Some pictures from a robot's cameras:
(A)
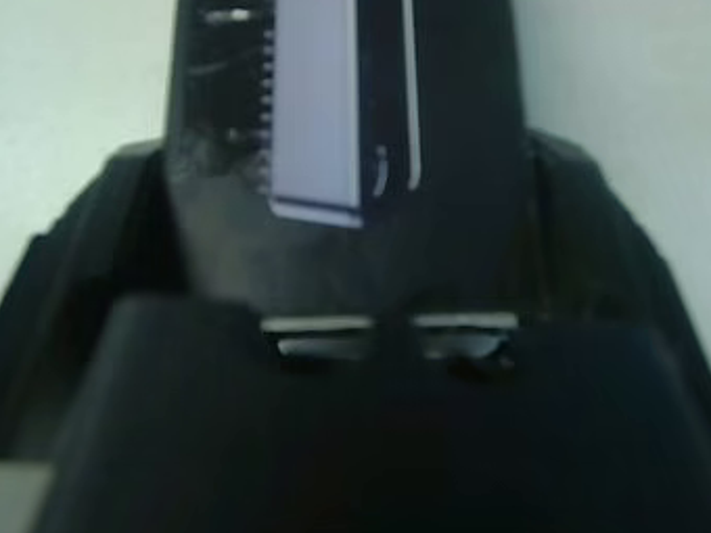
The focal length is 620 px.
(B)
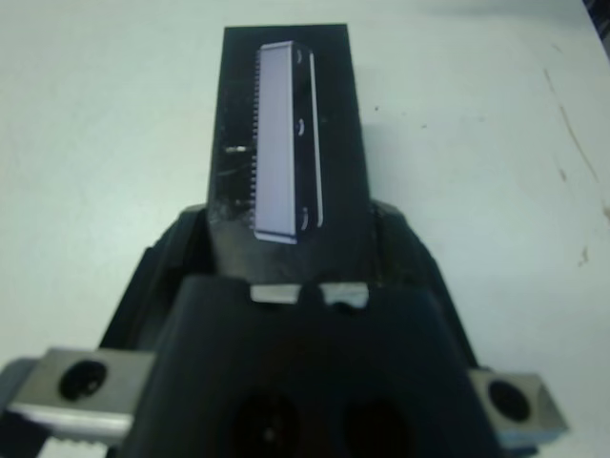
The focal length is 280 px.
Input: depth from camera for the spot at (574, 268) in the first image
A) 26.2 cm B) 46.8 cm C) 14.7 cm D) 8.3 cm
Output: D
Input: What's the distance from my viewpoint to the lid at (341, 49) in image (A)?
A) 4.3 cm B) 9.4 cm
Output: B
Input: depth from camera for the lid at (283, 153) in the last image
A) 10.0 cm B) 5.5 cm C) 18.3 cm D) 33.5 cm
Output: A
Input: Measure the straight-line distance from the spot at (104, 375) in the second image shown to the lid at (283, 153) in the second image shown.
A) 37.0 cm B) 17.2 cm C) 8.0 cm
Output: C
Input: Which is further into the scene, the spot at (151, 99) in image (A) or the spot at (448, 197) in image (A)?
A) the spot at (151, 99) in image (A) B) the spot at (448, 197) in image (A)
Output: A
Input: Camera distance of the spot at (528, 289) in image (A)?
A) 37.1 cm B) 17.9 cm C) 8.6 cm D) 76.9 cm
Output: C
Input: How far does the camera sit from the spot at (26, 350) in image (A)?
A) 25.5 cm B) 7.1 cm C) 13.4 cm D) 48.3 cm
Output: B
